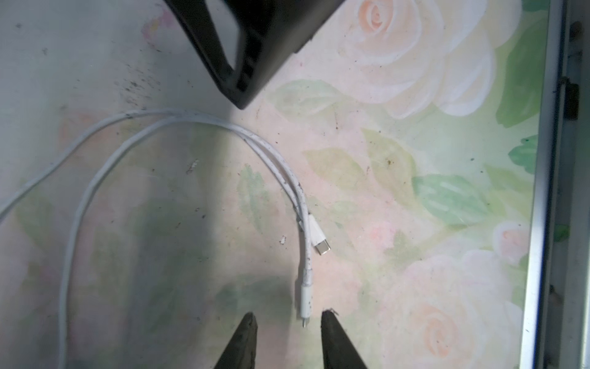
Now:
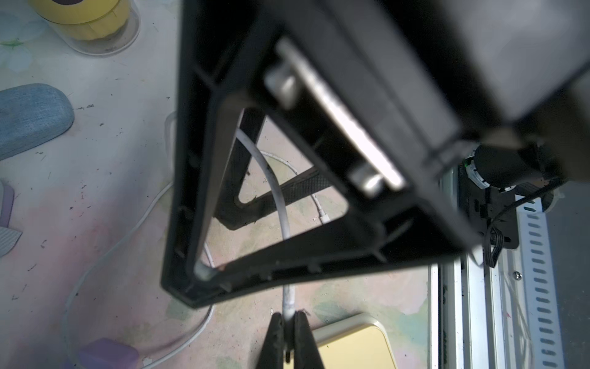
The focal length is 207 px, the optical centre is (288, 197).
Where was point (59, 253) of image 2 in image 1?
out of view
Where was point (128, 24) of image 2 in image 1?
out of view
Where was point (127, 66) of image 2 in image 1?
out of view
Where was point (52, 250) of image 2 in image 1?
out of view
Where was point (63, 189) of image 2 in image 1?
out of view
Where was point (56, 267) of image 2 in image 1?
out of view
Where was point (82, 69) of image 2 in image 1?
out of view
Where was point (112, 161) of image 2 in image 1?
out of view
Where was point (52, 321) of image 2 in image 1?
out of view
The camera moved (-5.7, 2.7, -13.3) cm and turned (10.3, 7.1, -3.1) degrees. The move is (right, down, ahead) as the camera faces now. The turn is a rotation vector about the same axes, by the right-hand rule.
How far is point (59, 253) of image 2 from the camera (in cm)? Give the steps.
In image 1: out of view, so can't triangulate
Depth ≈ 22.8 cm
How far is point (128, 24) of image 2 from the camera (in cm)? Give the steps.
In image 1: out of view, so can't triangulate
Depth ≈ 27.9 cm
